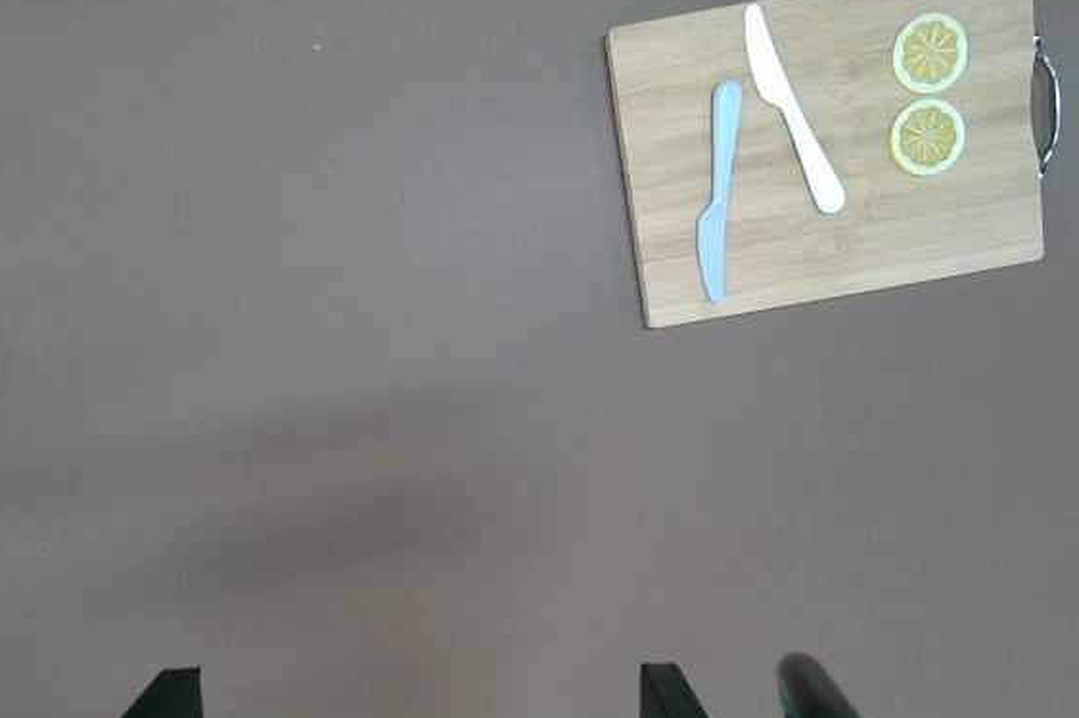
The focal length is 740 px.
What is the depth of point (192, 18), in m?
0.584
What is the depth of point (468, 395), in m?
0.633
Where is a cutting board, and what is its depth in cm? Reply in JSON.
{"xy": [961, 221], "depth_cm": 59.9}
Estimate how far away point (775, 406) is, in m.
0.635
